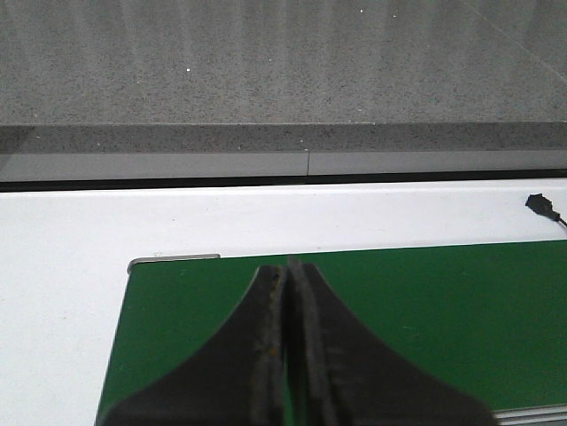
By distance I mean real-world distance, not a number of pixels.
How much is the distance from the point at (19, 35) to the point at (135, 308)? No need to be exact.
approximately 0.59m
depth of the point at (382, 98) relative to the point at (135, 308), how much more
No need to be exact.
approximately 0.23m
For the log: distance between the point at (382, 98) and the point at (430, 303)? No need to be exact.
approximately 0.31m
How far away from the viewer does the point at (352, 213) sit? No need to be exact.
approximately 0.54m
Work out how far the point at (549, 169) is from the camera's viewpoint. No need to be exact.
approximately 0.62m
Depth ordering question: the point at (430, 303) in front of the point at (19, 35) relative to the camera?
yes
